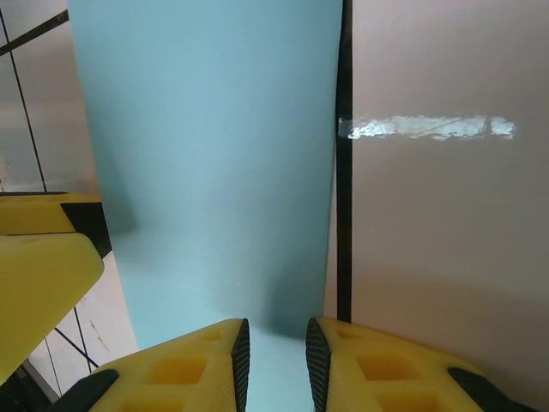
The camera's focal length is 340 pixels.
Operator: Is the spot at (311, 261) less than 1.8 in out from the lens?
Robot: no
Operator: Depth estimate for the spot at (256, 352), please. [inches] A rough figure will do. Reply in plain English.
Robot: 4 in from the camera.
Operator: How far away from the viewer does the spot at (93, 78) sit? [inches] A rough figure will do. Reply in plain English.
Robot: Its depth is about 5 in.
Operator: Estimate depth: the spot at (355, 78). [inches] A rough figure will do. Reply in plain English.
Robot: Looks like 3 in.
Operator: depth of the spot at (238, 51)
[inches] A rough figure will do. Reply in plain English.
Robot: Looks like 3 in.
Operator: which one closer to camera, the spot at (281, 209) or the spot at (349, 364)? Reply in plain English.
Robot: Pretty sure it's the spot at (349, 364).
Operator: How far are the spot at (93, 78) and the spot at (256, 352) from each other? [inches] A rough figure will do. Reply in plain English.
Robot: 5 in or so.
